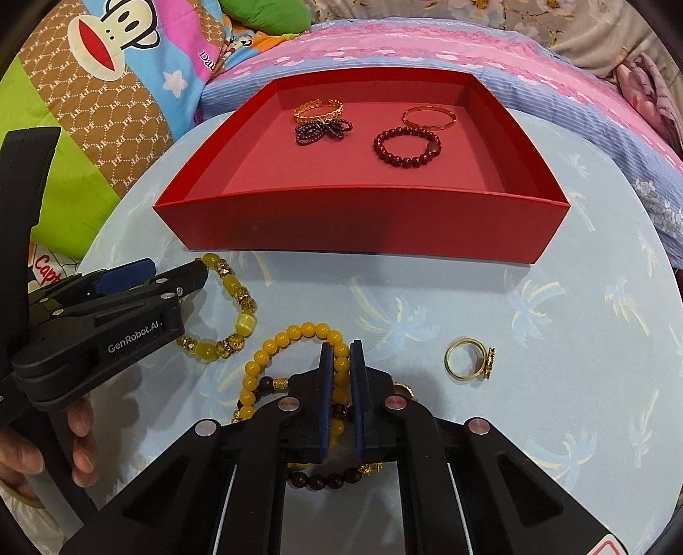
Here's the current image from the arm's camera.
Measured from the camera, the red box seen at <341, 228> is 0.138 meters away.
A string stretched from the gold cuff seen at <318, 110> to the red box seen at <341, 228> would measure 0.229 meters.
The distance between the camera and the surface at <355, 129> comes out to 0.239 meters.
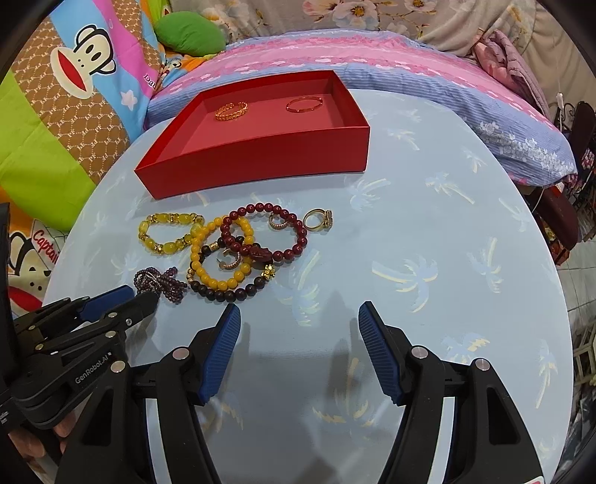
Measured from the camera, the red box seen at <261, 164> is 0.203 meters away.
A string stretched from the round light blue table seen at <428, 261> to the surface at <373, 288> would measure 0.052 meters.
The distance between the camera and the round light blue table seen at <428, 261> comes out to 0.157 meters.
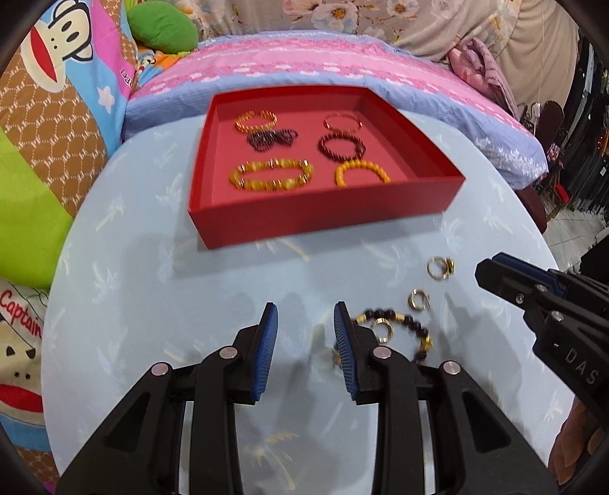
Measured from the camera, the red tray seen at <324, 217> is 0.182 meters away.
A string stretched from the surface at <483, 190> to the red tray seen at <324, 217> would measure 0.255 meters.
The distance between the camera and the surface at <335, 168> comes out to 0.246 meters.
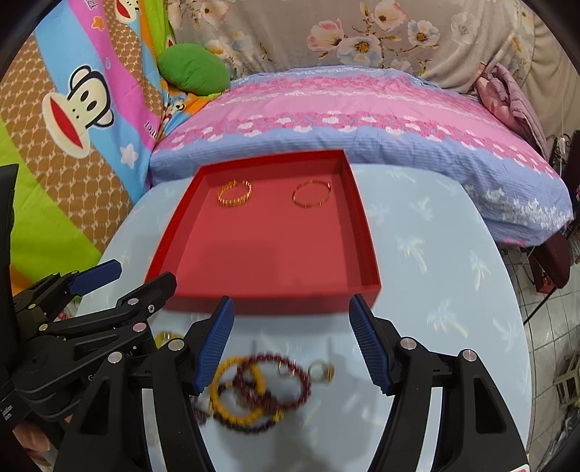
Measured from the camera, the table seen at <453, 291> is 0.204 meters away.
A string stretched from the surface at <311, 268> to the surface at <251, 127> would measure 0.371 meters.
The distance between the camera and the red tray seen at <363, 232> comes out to 0.233 meters.
